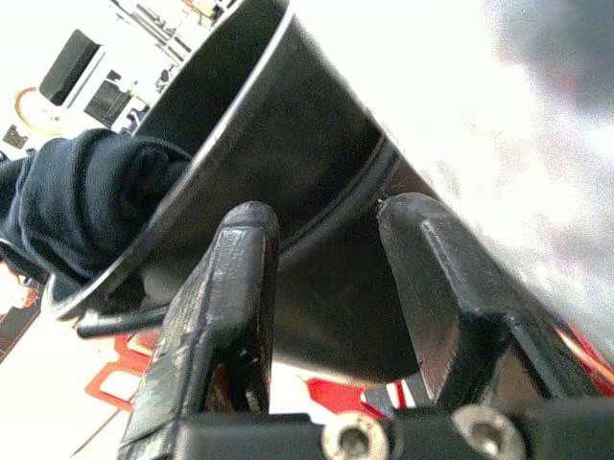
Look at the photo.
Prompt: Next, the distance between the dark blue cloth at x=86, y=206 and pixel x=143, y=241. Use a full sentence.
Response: As the crow flies, the dark blue cloth at x=86, y=206 to pixel x=143, y=241 is 2.8 cm.

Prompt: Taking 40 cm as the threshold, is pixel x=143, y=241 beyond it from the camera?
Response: No.

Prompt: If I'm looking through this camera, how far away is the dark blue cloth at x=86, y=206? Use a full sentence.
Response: The picture puts the dark blue cloth at x=86, y=206 at a depth of 16.6 cm.

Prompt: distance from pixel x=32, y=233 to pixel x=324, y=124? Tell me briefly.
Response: The distance from pixel x=32, y=233 to pixel x=324, y=124 is 14.2 cm.

